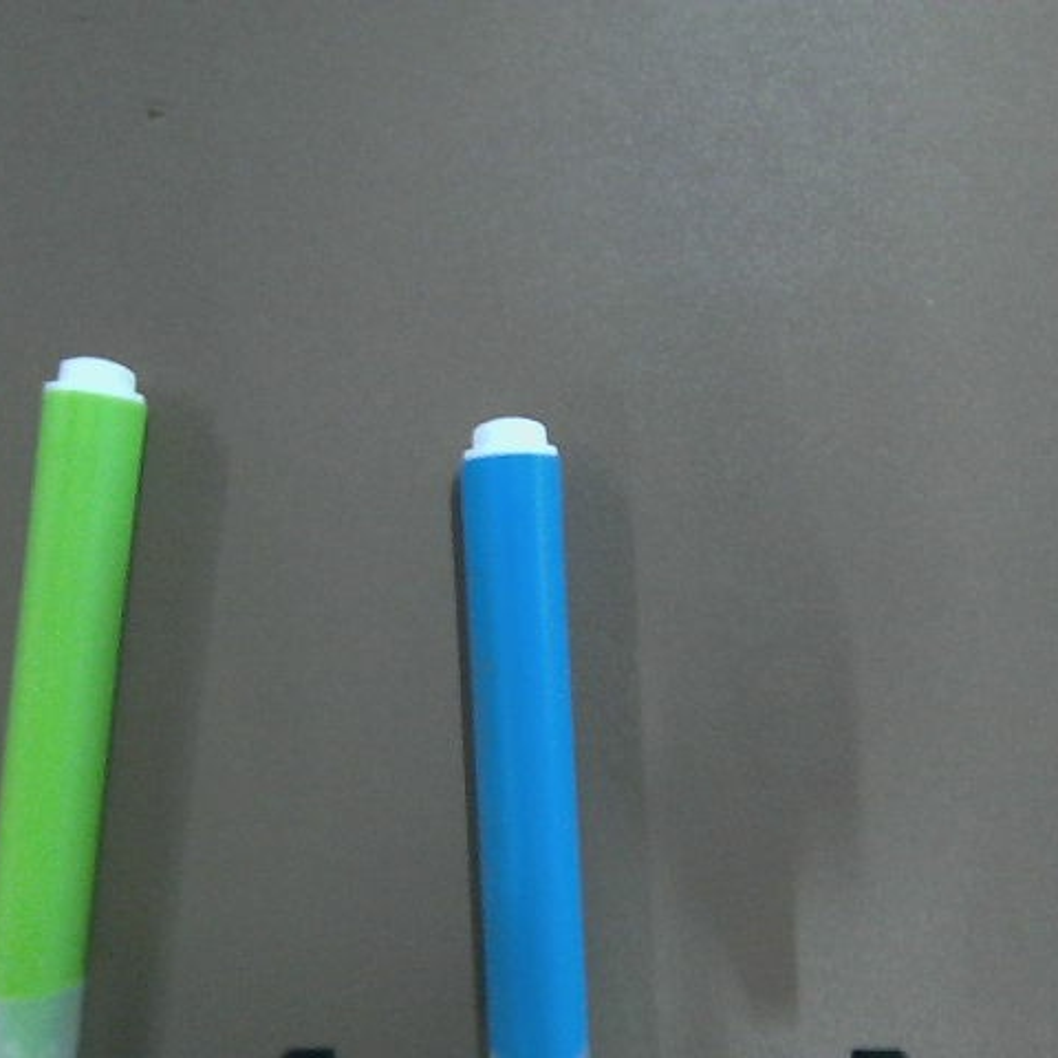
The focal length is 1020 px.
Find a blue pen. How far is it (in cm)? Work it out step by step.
Pixel: (512, 490)
Opposite edges: (475, 741), (572, 736)
Size in the image = sqrt((572 - 475)**2 + (741 - 736)**2) = 97 px
True size ~ 1.5 cm
Depth = focal length * true size / size in the image = 1020 * 1.5 / 97 = 15.8 cm
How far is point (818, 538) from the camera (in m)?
0.166
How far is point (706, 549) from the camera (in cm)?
16.6
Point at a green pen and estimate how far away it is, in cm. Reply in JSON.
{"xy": [91, 413], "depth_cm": 15.5}
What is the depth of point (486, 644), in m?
0.155
